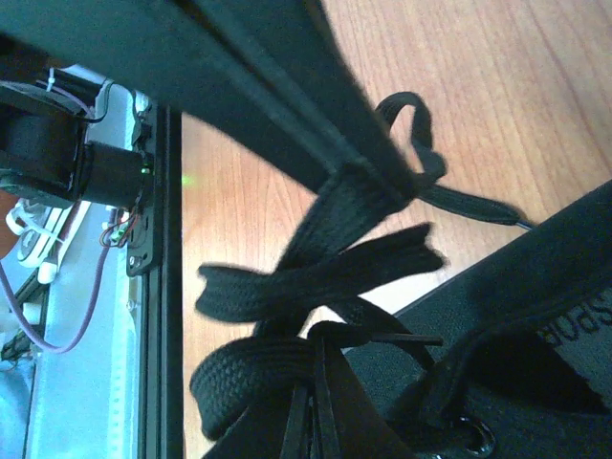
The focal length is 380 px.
Q: Find the depth of pixel (185,297). (Unit: centimetres) Answer in a sentence.
A: That's 31.4 cm.
Q: Could you figure out which of pixel (80,224) and pixel (241,160) is farther away? Answer in a sentence.
A: The farther one is pixel (80,224).
Q: Quick check: how far is pixel (489,84) from pixel (185,297) in centimetres? Tell me briefly.
A: Roughly 26.6 cm.
Q: Which would the camera see as farther away: pixel (273,224) or pixel (344,222)? Tell me briefly.
A: Farther: pixel (273,224)
Q: So which is further, pixel (160,334) or pixel (489,84)? Answer in a sentence.
A: It's pixel (160,334).
Q: What is the direct line distance between pixel (273,224) and pixel (344,222) in centimetres? Tell me briefly.
A: Straight line: 18.0 cm.
